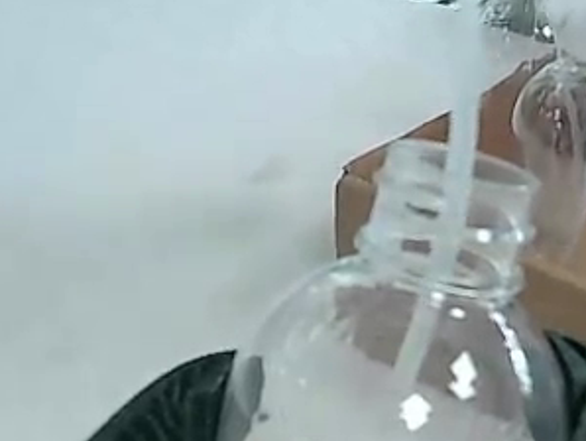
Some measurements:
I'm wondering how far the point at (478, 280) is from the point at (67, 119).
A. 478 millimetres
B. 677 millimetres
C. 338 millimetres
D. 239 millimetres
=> C
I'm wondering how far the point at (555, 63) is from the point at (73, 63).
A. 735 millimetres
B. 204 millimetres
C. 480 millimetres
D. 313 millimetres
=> D
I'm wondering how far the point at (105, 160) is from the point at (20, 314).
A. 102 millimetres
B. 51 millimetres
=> A
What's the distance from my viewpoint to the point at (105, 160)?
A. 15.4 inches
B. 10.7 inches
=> A
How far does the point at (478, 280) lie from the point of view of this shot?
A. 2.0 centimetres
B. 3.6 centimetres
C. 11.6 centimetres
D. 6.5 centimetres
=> C
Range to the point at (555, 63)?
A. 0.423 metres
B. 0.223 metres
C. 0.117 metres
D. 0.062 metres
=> B
